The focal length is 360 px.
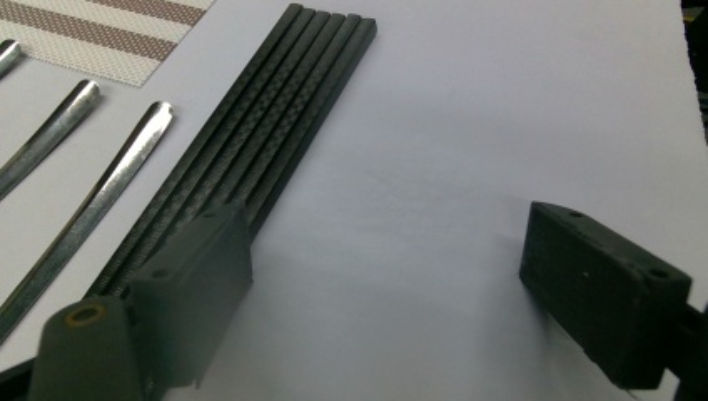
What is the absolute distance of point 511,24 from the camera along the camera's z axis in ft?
0.504

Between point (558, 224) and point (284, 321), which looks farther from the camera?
point (284, 321)

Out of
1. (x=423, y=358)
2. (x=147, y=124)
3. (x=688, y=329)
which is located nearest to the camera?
(x=688, y=329)

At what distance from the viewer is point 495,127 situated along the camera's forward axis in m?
0.127

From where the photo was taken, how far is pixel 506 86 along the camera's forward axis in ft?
0.448

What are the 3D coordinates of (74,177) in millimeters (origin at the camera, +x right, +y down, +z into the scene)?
(-92, -7, 118)

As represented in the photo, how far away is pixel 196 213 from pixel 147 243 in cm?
1.5

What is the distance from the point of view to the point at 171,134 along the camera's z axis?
0.127 meters

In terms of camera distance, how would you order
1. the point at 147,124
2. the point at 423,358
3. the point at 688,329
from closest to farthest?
the point at 688,329
the point at 423,358
the point at 147,124

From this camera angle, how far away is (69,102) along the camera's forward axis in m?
0.128

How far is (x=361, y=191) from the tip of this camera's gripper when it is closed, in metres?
0.011

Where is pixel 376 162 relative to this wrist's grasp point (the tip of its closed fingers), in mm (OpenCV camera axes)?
(-1, -19, 8)

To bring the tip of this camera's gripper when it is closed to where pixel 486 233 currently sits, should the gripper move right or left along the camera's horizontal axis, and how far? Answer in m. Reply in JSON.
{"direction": "right", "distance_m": 0.031}

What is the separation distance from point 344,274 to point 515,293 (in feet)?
0.155

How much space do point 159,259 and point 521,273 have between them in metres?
0.089

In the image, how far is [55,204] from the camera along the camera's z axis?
0.114 meters

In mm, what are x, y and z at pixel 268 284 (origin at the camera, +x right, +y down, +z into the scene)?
(-24, 24, 101)

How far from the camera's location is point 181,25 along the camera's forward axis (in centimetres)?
15.4

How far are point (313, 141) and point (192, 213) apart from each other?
4.5 centimetres

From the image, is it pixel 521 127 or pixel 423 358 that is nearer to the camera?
pixel 423 358

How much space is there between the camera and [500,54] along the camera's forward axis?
0.475 ft

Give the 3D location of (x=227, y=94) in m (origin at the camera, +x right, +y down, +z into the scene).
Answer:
(-0.044, -0.037, 0.128)

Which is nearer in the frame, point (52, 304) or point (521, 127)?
point (52, 304)

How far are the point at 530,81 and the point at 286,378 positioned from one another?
0.132 meters

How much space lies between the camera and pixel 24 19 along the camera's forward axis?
157 millimetres

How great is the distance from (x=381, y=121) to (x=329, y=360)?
7.9 centimetres

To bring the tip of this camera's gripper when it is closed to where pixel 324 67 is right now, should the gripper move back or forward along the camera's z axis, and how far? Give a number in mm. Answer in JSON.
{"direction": "forward", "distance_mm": 21}
